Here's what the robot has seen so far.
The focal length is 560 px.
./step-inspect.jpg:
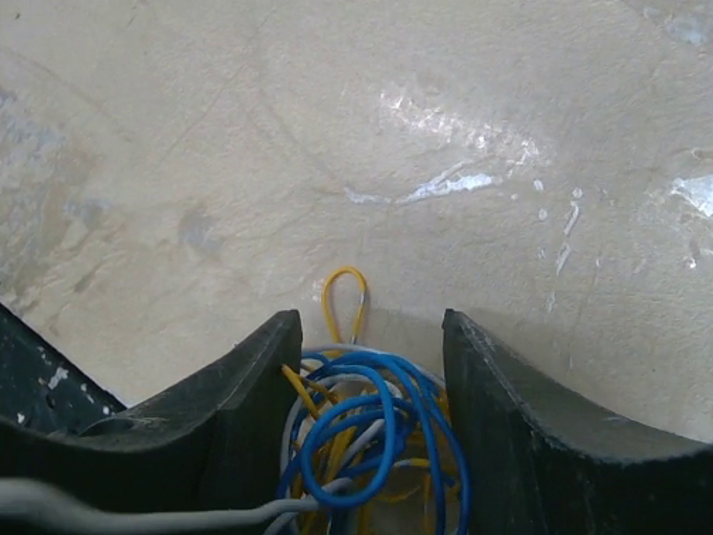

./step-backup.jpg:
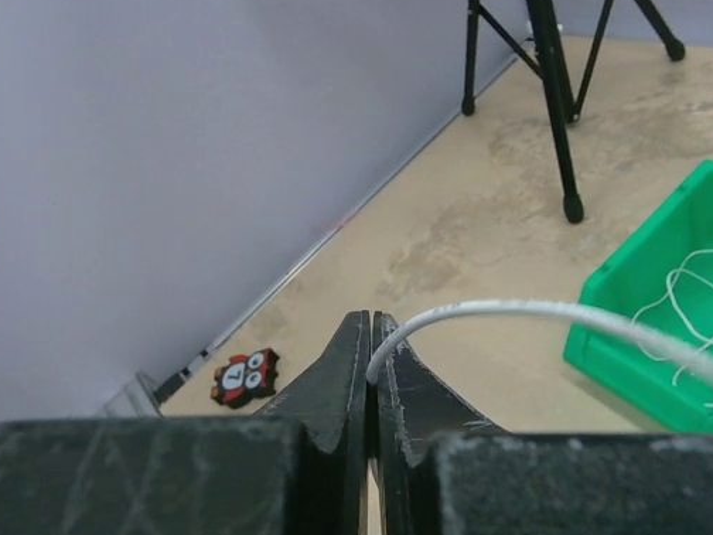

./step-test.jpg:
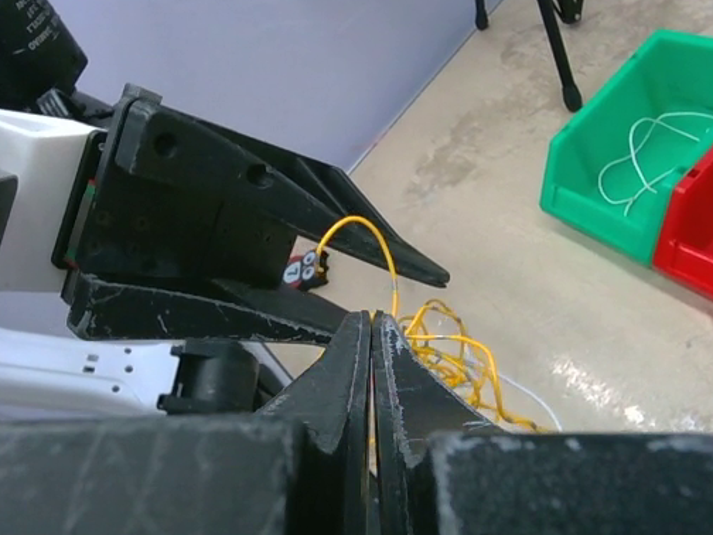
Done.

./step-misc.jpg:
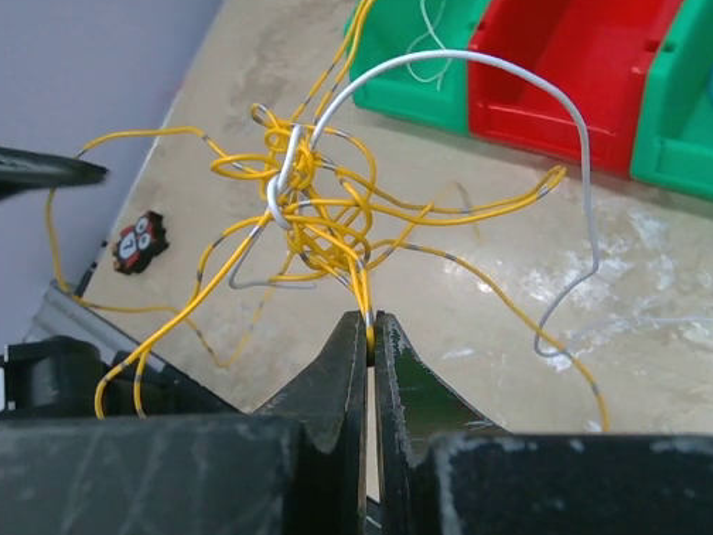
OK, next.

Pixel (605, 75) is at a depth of 15 in.
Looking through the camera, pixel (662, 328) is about 13 in away.
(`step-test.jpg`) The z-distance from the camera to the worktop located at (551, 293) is 19 in.
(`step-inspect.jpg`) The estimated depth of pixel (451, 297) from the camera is 6 in.
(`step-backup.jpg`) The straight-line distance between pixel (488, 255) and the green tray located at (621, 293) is 6 in.
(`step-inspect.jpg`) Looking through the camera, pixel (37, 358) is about 9 in away.
